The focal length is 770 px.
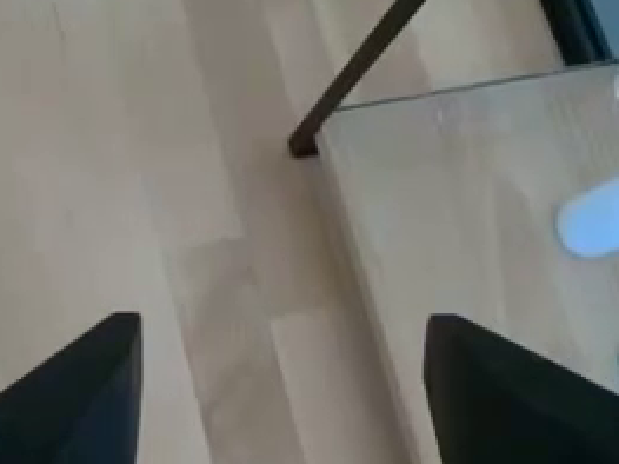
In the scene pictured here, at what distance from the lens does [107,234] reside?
39.7cm

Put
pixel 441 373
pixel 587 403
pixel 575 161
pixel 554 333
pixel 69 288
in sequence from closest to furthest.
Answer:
pixel 587 403 → pixel 441 373 → pixel 69 288 → pixel 554 333 → pixel 575 161

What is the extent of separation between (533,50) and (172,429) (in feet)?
1.087

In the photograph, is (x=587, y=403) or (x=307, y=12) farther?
(x=307, y=12)

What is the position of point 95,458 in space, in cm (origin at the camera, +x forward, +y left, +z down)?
(7.8, 2.2, 2.3)

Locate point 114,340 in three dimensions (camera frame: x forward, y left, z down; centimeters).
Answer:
(9.2, 2.4, 1.3)

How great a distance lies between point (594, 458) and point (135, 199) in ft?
1.173

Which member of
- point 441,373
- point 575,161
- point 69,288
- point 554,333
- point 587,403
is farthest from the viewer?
point 575,161

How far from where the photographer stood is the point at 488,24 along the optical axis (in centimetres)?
51.2

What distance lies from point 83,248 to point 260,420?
12.8 centimetres

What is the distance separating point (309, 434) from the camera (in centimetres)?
40.5

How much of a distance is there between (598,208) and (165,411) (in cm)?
24.1

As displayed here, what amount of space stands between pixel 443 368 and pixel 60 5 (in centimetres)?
38.5

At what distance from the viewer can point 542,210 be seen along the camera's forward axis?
0.432 metres

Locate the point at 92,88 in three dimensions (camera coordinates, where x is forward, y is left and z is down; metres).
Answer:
(0.415, 0.121, -0.080)

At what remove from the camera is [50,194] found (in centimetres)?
39.2

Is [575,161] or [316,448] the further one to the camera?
[575,161]

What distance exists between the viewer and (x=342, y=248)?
43.8cm

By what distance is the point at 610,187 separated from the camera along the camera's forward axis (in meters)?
0.408

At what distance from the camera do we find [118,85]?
16.54 inches

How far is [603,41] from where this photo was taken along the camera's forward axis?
0.514 meters

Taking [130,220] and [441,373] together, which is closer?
[441,373]
